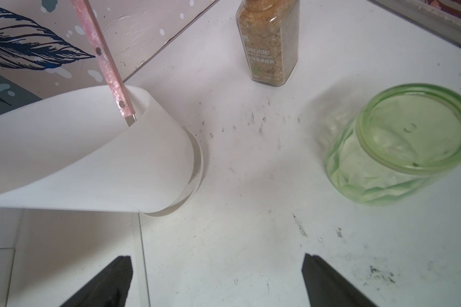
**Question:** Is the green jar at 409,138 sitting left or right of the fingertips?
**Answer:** right

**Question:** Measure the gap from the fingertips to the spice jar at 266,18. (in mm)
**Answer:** approximately 191 millimeters

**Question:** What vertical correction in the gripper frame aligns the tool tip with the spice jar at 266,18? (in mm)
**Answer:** up 122 millimeters

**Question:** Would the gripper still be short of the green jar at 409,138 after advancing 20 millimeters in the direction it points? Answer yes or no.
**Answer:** yes

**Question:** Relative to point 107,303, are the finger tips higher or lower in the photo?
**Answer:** higher

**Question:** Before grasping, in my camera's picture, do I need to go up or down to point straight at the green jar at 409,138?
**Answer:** up

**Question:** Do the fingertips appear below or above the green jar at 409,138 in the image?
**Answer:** below

